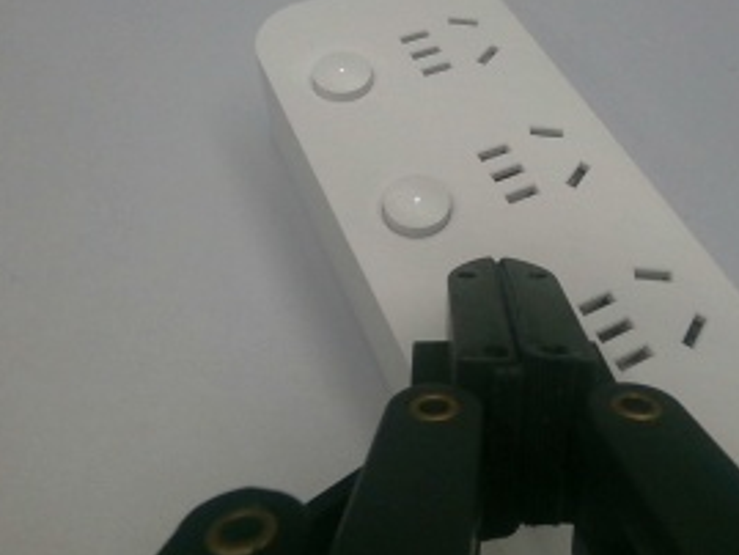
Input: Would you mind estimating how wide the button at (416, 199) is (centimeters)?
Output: 1.4 centimeters.
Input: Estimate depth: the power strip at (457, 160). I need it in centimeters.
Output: 13.2 centimeters.
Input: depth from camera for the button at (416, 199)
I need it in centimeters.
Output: 12.4 centimeters.
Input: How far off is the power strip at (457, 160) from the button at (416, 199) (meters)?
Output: 0.015 meters.
